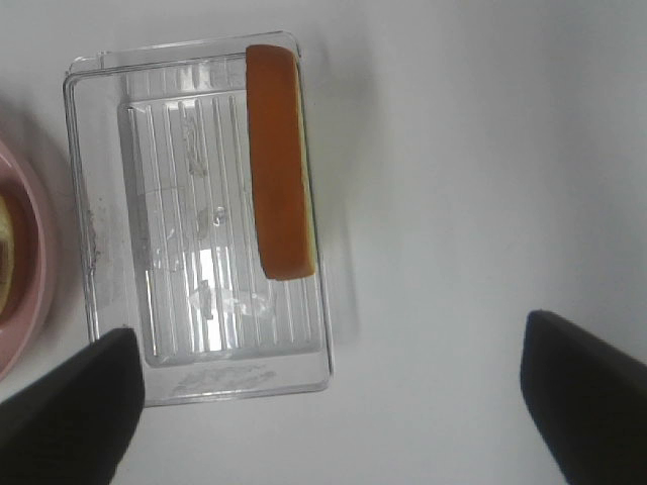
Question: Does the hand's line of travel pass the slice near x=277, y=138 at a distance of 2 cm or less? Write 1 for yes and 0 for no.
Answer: 0

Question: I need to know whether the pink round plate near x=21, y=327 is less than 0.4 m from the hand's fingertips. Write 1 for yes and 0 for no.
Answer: 1

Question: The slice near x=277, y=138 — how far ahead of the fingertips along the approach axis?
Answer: It's 0.100 m.

